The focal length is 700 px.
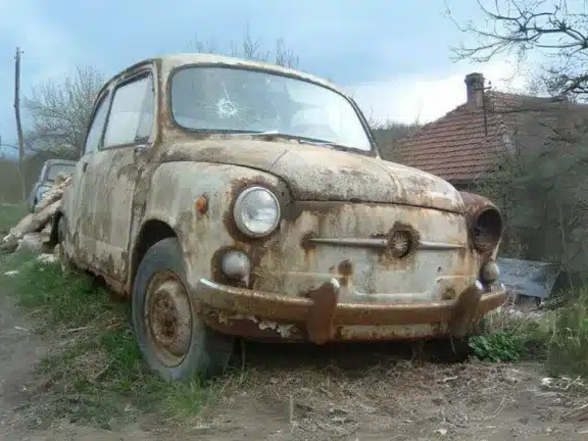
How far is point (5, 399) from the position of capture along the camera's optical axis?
3.85 meters

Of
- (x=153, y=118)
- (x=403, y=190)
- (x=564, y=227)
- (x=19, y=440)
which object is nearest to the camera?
(x=19, y=440)

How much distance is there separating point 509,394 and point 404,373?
60cm

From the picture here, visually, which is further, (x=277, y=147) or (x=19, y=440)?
(x=277, y=147)

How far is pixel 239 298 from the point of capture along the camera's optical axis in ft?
11.3

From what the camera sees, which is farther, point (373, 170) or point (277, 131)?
point (277, 131)

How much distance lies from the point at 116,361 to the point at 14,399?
635mm

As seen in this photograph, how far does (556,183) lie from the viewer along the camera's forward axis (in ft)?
45.8

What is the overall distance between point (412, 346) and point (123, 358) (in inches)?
71.9

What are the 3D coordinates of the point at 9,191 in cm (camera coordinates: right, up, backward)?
(-470, 48, -1139)

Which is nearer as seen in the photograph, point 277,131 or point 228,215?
point 228,215

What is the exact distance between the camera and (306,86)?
17.7ft

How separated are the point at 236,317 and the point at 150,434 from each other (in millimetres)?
693

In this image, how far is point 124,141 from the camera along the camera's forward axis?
5.29 meters

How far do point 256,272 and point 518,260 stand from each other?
12497 millimetres

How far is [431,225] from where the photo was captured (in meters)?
3.98

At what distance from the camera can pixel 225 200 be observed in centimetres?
353

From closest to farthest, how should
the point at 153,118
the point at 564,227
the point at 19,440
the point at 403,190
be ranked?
the point at 19,440 → the point at 403,190 → the point at 153,118 → the point at 564,227

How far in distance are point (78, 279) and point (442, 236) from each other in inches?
142

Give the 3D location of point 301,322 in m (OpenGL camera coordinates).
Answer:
(0.04, -0.52, -3.60)

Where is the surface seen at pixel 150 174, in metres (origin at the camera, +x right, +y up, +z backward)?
(-0.91, 0.29, -4.38)

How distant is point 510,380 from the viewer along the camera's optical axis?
4.12 m

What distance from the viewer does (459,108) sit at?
77.0 feet
